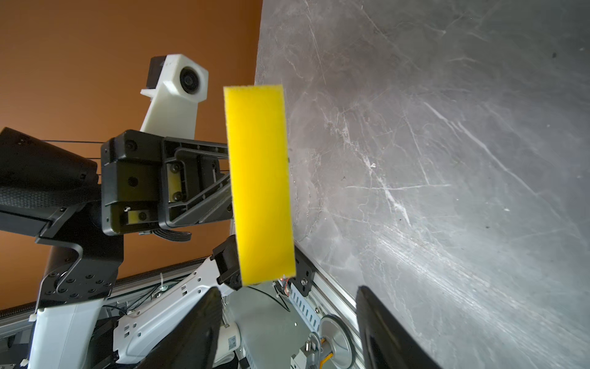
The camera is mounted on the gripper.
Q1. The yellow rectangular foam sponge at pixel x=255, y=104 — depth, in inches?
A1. 3.5 in

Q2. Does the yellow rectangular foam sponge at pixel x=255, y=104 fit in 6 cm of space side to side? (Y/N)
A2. Y

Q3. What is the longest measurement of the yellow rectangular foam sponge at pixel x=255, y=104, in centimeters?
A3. 8.4 cm

